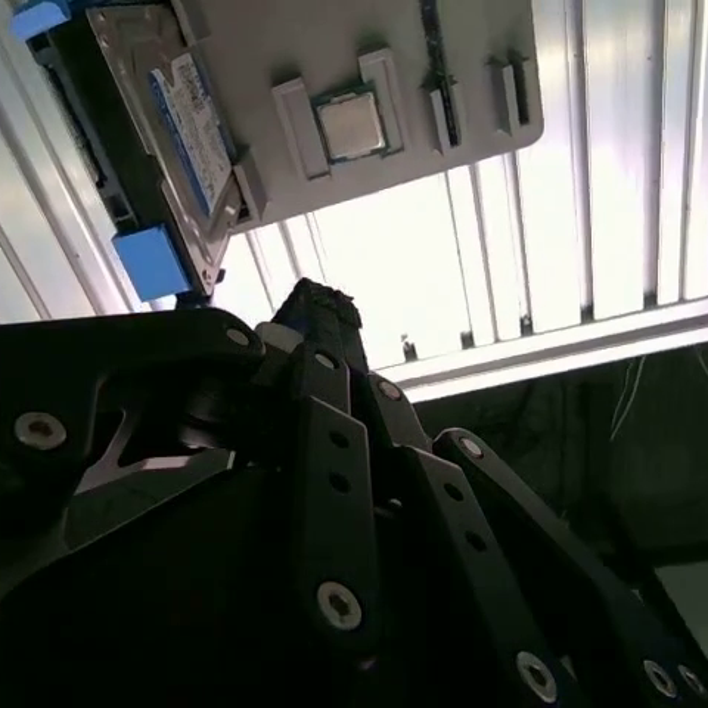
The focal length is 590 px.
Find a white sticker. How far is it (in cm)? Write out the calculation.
Location: (188, 111)
Edges: (171, 69), (221, 192)
Size in pixels = sqrt((221 - 171)**2 + (192 - 69)**2) = 133 px
True size ~ 5.6 cm
Depth = focal length * true size / size in pixels = 590 * 5.6 / 133 = 24.8 cm
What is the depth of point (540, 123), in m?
0.31
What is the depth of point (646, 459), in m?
1.50
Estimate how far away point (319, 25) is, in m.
0.30
